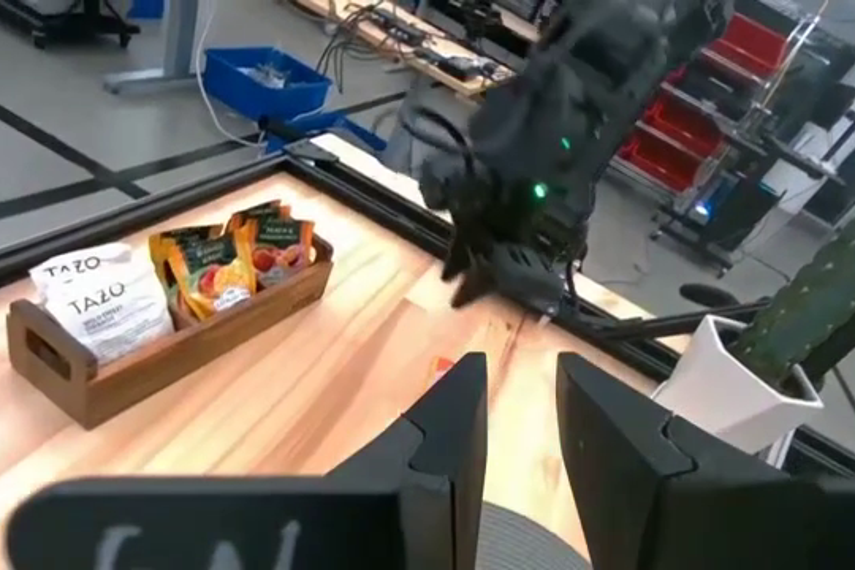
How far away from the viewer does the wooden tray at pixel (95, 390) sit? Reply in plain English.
The camera is 32.9 cm from the wooden tray.
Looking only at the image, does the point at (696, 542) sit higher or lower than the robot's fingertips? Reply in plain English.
In the image, the point at (696, 542) appears lower than the robot's fingertips.
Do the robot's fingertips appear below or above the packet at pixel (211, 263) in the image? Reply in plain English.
The robot's fingertips appear below the packet at pixel (211, 263) in the image.
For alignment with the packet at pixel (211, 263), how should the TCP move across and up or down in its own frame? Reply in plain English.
The alignment correction needed for the packet at pixel (211, 263) in gripper coordinates is 23.1 cm to the left and 6.8 cm down.
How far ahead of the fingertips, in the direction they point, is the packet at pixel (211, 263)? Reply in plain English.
Roughly 30.5 cm.
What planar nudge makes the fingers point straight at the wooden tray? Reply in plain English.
It needs 25.9 cm to the left and 11.9 cm down.
